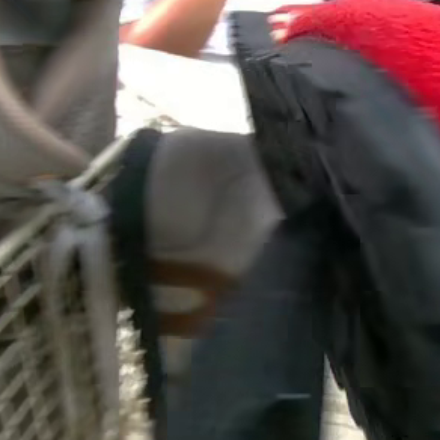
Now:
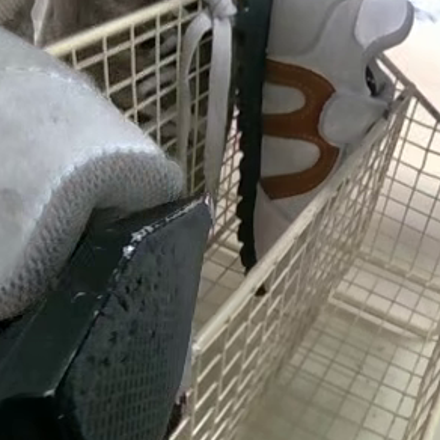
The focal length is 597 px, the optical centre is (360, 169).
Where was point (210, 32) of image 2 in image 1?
[75, 249]
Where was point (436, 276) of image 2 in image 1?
hidden
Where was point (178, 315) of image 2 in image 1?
on the gripper
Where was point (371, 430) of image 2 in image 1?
out of view
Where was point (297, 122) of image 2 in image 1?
[199, 320]
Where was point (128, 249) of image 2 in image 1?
on the gripper
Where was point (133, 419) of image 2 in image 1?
on the gripper
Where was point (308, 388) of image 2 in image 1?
out of view
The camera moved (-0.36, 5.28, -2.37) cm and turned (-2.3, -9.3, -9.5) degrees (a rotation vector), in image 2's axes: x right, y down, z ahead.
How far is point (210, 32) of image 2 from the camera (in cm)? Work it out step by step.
Same point in image 1: (75, 249)
Lens distortion: small
Corrected for the turn = (75, 249) rotated by (2.3, 9.3, 9.5) degrees = (180, 183)
Parallax in y = 183 - 32 = 151 px
Pixels from centre = 183 - 169 = 14 px
Depth = (focal length * move down - pixels from centre * move ahead) / parallax = (597 * 5.28 - 14 * (-2.37)) / 151 = (3152.16 - (-33.18)) / 151 = 3185.34 / 151 = 21.1 cm
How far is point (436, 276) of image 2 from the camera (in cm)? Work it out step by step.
Same point in image 1: hidden, so can't triangulate
Estimated depth ≈ 35.9 cm
